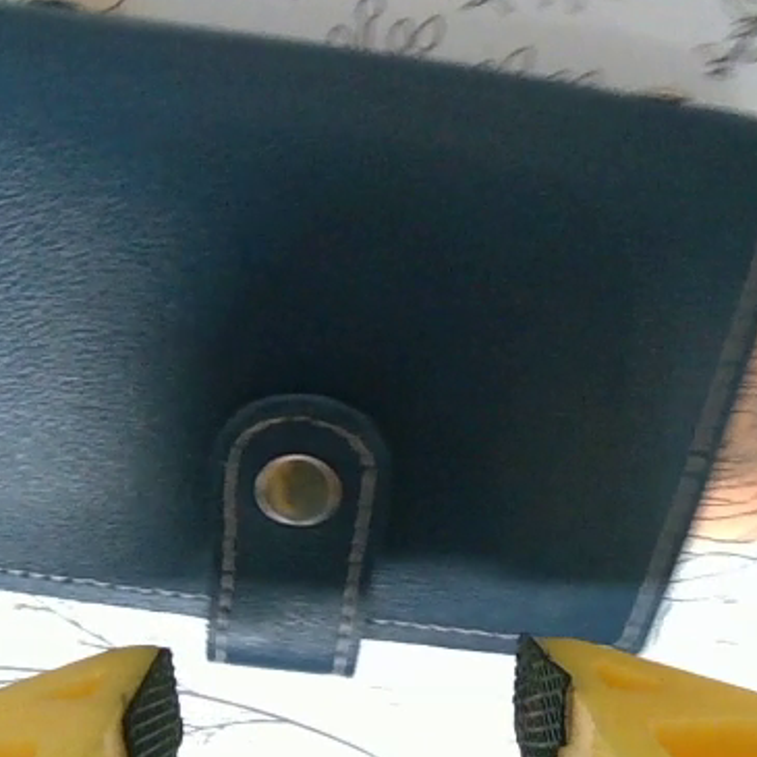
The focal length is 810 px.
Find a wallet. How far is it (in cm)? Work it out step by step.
Location: (316, 349)
Edges: (261, 665), (349, 51)
Span in pixels = √((349 − 261)² + (665 − 51)²) = 620 px
Physical span ≈ 7.8 cm
Depth = focal length × physical span / span in pixels = 810 × 7.8 / 620 = 10.2 cm
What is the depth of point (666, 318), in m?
0.093
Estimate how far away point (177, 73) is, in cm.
8.6
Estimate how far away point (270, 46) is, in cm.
8.8
